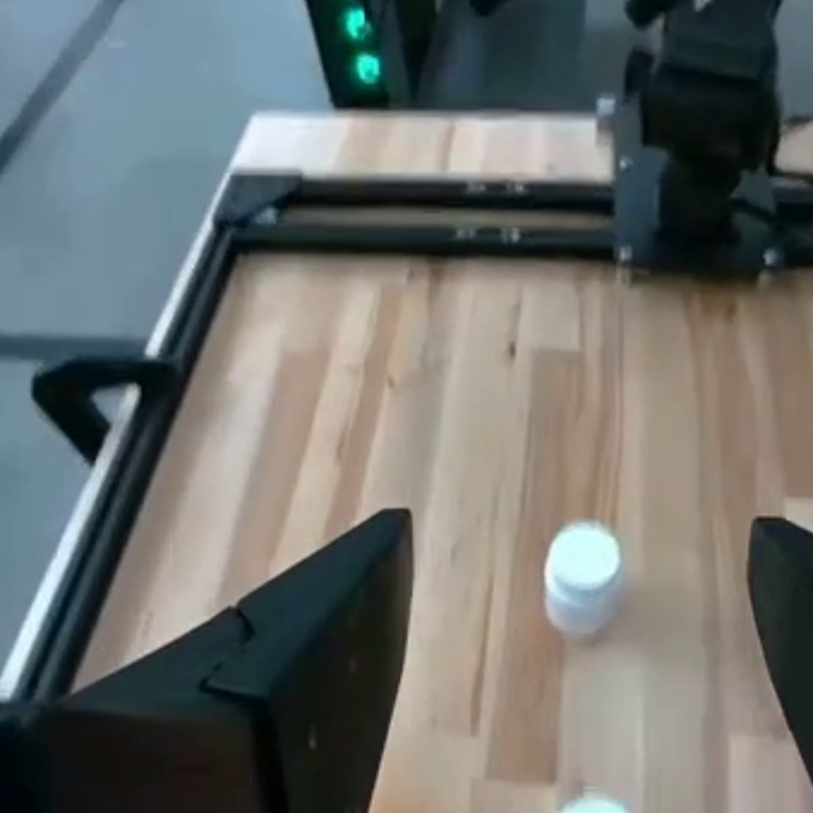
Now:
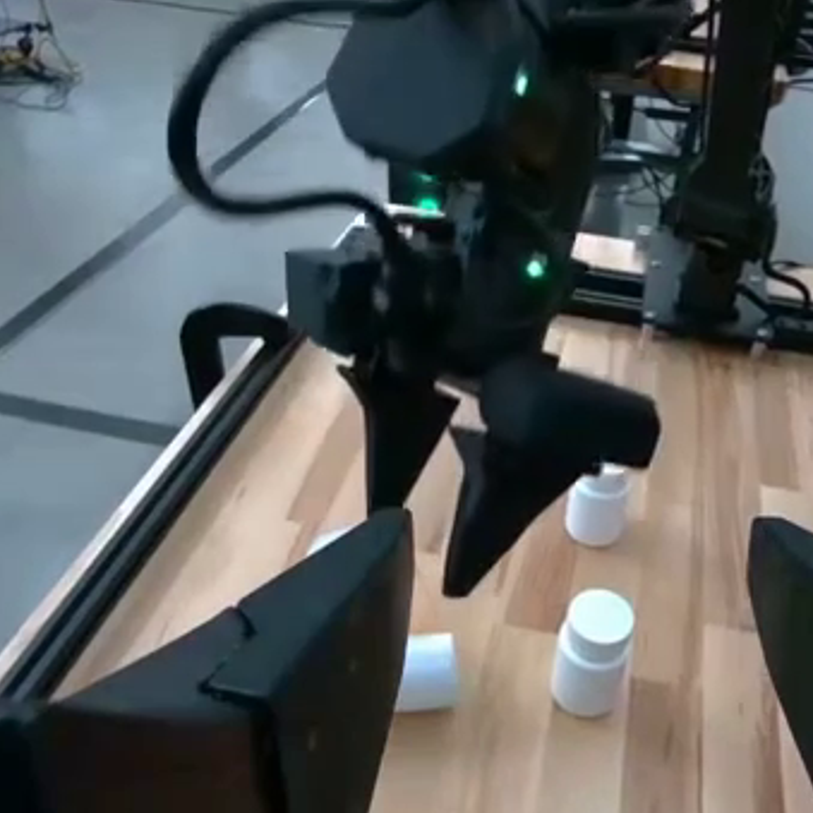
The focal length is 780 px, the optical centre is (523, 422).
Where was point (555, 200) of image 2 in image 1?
moved
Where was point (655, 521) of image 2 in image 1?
[654, 577]
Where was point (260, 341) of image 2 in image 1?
[135, 391]
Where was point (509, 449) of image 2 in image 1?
moved
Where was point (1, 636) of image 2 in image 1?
[13, 602]
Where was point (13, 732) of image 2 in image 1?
on the gripper
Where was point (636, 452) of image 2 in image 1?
moved
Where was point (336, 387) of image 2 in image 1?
[243, 435]
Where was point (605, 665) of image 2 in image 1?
out of view
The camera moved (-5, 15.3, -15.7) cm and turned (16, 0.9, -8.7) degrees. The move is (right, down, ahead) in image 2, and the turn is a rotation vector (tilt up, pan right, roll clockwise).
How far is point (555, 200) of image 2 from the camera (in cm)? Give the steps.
Same point in image 1: it moved, so can't triangulate
Depth by eye ≈ 30.2 cm
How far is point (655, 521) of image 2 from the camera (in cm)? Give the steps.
Same point in image 1: (654, 577)
Lens distortion: small
Without the rotation = (654, 577) rotated by (-16, -0.9, 8.7) degrees = (609, 842)
Disparity in y = 842 - 521 = 321 px
Pixels from centre = 842 - 422 = 420 px
Depth = (focal length × move down - pixels from centre × move ahead) / disparity = (780 × 15.3 - 420 × (-15.7)) / 321 = (11934 - (-6594)) / 321 = 18528 / 321 = 57.7 cm
